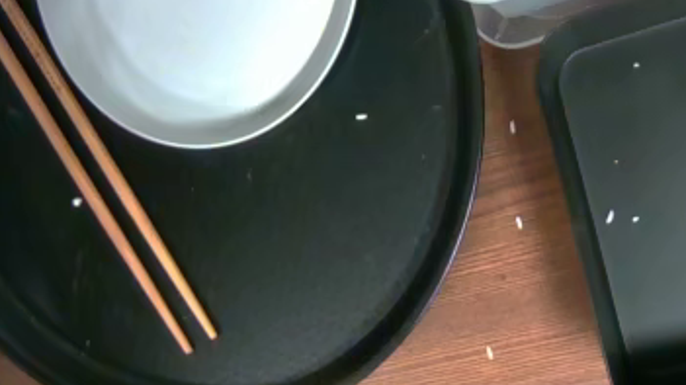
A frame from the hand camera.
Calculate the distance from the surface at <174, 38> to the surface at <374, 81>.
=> Just about 4.6 in.
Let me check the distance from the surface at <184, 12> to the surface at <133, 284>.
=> It comes to 6.4 in.
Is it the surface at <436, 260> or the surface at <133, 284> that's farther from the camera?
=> Probably the surface at <133, 284>.
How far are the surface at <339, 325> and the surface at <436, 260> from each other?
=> Just about 2.8 in.
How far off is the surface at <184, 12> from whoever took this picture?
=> Roughly 14.6 in from the viewpoint.
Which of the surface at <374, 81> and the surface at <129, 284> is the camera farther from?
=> the surface at <129, 284>
